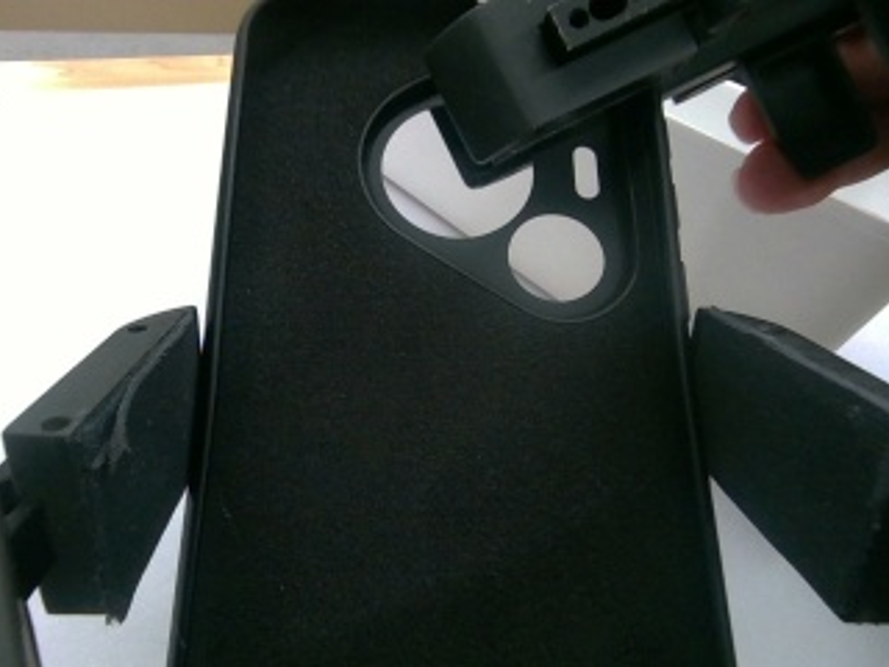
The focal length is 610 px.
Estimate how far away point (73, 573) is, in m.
0.063
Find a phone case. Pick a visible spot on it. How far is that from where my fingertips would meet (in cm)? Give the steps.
Where the fingertips would meet: at (434, 344), depth ≈ 11.2 cm
Phone case: at (451, 509), depth ≈ 8.3 cm
Ahead = object depth - fingertip depth = 8.3 - 11.2 = -2.9 cm
Right of the fingertips ≈ 0.0 cm
Down from the fingertips ≈ 2.2 cm
Total distance = sqrt(ahead^2 + right^2 + down^2) = sqrt((-2.9)^2 + 0.0^2 + 2.2^2) = 3.6 cm
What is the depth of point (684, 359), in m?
0.089
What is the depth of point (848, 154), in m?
0.128
